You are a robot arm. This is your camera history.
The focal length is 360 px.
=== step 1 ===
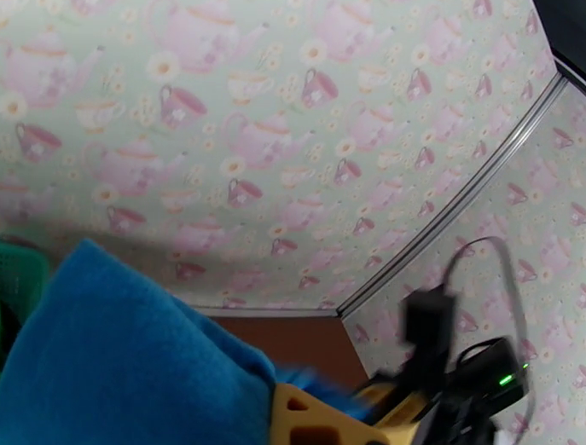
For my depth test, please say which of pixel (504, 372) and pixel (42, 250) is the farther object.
pixel (42, 250)

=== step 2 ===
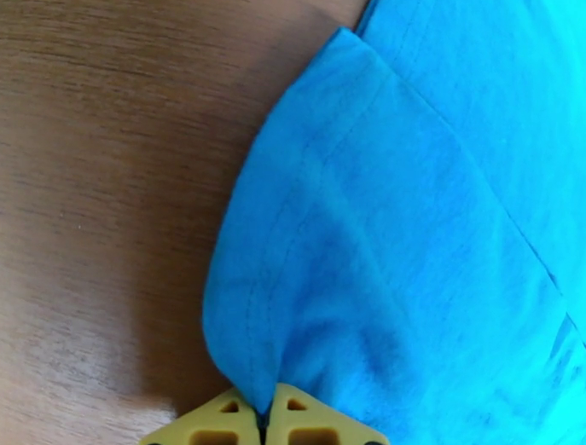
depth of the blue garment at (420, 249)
10.5 centimetres

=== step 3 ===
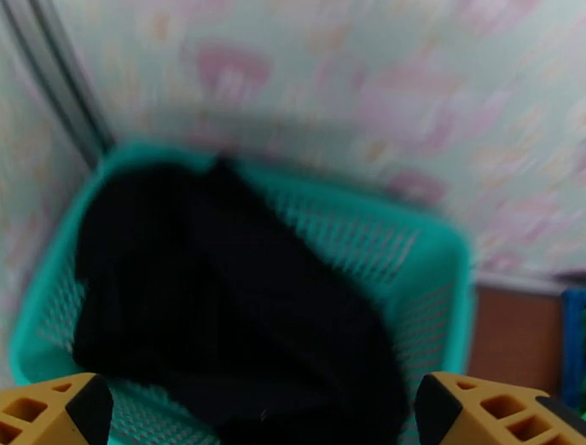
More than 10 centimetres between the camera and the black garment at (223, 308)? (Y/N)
Y

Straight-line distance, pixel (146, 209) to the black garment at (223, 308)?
11.2 centimetres

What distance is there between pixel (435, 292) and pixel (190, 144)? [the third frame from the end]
34.9 centimetres

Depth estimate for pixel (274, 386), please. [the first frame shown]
8.6 centimetres

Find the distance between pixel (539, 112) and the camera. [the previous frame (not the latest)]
11.7 centimetres

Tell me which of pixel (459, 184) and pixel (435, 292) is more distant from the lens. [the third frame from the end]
pixel (459, 184)

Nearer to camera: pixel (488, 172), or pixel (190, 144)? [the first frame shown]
pixel (190, 144)

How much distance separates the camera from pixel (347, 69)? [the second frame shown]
9.1 centimetres

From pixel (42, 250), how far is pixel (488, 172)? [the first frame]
96.7 centimetres

